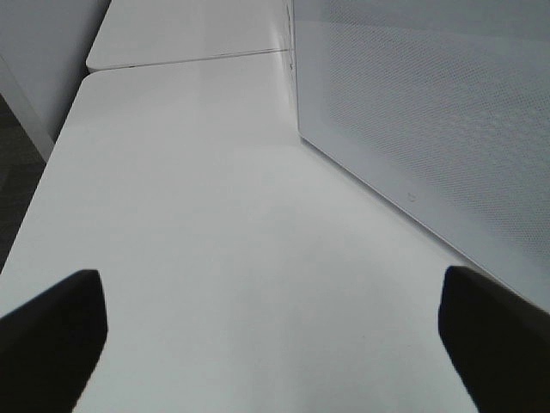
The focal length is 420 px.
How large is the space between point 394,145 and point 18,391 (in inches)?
13.92

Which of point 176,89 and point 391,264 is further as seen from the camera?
point 176,89

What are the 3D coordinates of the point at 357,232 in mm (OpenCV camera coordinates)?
(86, 46, 432)

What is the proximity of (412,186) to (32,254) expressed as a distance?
398mm

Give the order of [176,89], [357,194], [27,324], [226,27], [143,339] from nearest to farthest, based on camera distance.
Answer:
[27,324] < [143,339] < [357,194] < [176,89] < [226,27]

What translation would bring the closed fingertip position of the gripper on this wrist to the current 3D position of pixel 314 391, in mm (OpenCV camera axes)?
(33, 128, 214)

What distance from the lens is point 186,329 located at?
1.251ft

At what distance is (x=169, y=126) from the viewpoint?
0.583 m

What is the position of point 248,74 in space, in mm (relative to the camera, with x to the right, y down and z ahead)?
(-37, -173, 646)

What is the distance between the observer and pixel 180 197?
49.0 centimetres

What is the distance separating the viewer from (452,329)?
0.115m

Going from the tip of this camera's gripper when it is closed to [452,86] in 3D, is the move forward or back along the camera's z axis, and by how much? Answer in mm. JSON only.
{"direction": "forward", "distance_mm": 183}

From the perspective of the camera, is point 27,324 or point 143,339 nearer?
point 27,324

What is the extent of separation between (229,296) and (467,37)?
28.6 centimetres

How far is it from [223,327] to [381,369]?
0.137 metres

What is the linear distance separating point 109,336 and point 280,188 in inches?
8.97

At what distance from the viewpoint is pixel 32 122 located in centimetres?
58.0

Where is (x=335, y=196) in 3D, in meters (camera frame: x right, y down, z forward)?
(0.069, 0.010, 0.468)

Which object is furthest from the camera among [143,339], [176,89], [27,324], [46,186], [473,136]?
[176,89]

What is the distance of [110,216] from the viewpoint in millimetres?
481

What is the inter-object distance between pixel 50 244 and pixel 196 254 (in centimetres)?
16.5

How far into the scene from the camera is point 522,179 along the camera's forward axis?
0.295 metres

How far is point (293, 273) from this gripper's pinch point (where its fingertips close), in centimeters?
29.2

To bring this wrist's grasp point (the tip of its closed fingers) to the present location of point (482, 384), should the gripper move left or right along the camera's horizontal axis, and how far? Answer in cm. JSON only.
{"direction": "right", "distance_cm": 5.0}

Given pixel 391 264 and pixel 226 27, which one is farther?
pixel 226 27

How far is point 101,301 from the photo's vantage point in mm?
119

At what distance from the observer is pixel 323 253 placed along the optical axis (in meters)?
0.419
